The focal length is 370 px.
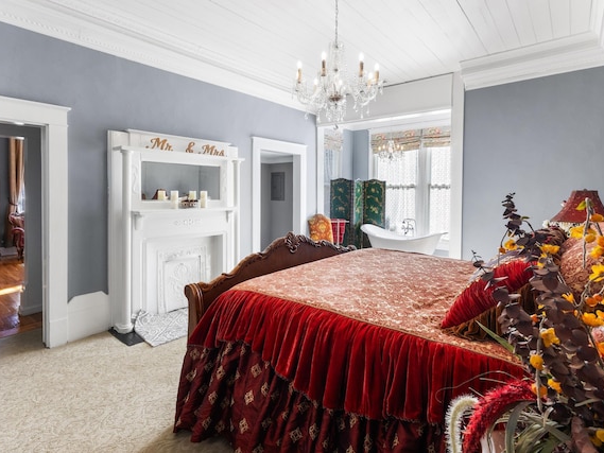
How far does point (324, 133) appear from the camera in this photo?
19.4ft

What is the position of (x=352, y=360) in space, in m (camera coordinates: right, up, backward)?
(0.21, -0.55, -1.49)

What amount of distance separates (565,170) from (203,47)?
376 cm

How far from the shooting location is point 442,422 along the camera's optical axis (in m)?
1.29

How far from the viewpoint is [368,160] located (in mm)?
7076

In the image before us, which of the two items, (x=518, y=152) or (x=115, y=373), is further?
(x=518, y=152)

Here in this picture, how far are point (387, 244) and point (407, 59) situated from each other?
271cm

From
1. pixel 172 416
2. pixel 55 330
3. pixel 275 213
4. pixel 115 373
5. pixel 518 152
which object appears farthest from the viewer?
pixel 275 213

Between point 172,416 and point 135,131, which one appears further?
point 135,131

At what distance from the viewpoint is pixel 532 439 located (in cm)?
55

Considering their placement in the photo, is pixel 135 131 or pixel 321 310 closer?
pixel 321 310

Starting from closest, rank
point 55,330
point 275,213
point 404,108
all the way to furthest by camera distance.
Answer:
point 55,330
point 404,108
point 275,213

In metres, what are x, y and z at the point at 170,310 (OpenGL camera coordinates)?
(-1.39, -0.89, -3.93)

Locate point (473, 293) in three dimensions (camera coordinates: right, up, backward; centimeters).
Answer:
(68, -26, -143)

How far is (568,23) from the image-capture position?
119 inches

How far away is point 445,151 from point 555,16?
344 cm

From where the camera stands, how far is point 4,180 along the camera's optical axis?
756cm

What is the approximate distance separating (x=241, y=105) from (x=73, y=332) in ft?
9.76

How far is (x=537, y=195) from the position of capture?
12.0ft

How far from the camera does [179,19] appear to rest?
3096 millimetres

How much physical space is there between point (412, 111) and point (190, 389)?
3.99 meters

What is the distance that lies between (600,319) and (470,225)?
3.82 m

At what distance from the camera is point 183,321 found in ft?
12.0
